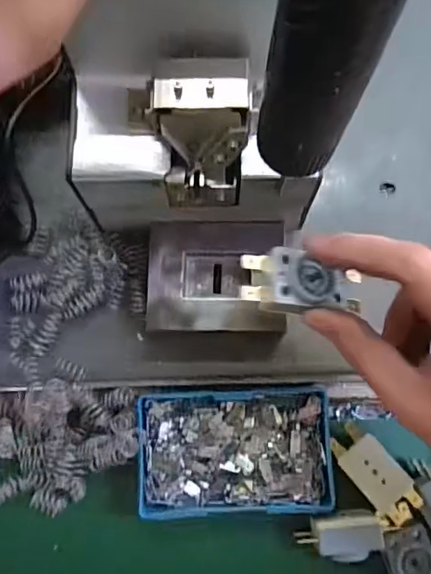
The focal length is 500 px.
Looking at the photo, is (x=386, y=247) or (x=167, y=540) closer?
(x=386, y=247)

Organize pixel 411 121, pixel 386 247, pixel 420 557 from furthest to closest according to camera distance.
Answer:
1. pixel 411 121
2. pixel 420 557
3. pixel 386 247

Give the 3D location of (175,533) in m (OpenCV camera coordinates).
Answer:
(-0.025, 0.153, 0.316)

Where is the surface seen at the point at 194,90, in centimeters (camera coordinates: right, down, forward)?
(-1.0, -9.1, 23.2)

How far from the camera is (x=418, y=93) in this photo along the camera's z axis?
35.2 centimetres

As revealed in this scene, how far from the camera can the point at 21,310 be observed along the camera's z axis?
304 millimetres

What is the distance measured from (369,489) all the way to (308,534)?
0.045 m

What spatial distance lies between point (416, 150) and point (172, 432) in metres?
0.247

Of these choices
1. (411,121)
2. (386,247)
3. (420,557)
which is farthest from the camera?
(411,121)

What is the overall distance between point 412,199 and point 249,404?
0.560 feet

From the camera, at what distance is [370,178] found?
0.335 m

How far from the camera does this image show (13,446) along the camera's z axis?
315mm

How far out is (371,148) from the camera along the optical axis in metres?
0.343

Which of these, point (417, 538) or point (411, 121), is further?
point (411, 121)

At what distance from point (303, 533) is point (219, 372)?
0.107 metres

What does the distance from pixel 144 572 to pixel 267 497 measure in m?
0.091

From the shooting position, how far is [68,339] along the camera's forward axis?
0.304m

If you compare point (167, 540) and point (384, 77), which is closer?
point (167, 540)

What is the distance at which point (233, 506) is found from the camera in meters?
0.301

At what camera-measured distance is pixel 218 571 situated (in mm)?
315

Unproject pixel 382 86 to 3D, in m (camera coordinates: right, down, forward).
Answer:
(0.118, -0.142, 0.353)

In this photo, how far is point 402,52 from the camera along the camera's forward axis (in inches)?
14.24
